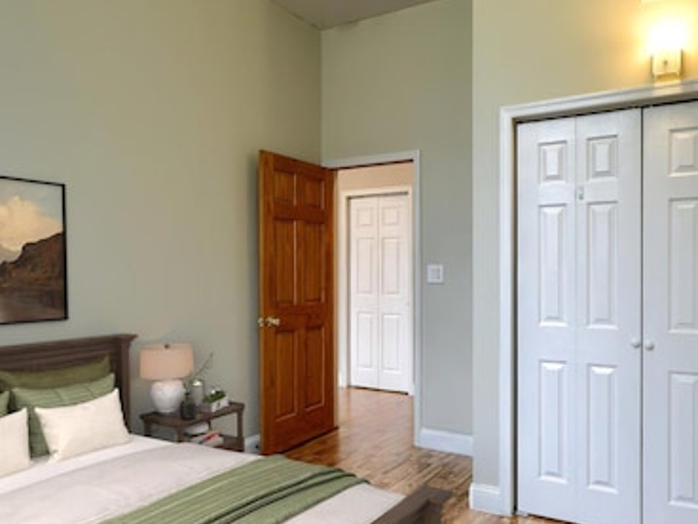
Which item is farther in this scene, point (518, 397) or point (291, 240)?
point (291, 240)

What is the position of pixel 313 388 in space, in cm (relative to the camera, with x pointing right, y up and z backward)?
(-26, -101, -458)

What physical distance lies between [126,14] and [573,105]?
2.57 metres

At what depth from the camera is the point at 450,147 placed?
4261 mm

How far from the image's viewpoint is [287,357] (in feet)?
14.2

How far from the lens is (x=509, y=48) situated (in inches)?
120

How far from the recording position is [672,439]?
2467 millimetres

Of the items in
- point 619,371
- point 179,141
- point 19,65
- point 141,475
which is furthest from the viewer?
point 179,141

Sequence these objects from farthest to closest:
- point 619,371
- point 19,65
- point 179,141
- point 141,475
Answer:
point 179,141 → point 19,65 → point 619,371 → point 141,475

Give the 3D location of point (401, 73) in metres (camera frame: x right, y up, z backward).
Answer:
(0.43, 1.45, -4.52)

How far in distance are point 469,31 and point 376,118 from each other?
0.96 m

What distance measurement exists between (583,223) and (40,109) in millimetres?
2785

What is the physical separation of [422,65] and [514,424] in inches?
110

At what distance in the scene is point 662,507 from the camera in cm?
247

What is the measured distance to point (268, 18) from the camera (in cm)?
451

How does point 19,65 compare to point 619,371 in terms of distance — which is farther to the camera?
point 19,65

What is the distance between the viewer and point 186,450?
103 inches

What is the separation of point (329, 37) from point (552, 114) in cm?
261

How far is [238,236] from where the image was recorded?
14.0 feet

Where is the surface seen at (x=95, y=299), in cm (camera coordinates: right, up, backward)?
(-136, -22, -338)

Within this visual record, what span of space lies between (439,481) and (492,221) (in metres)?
1.73

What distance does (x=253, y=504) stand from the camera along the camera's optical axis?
195cm

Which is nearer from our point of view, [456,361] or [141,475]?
[141,475]
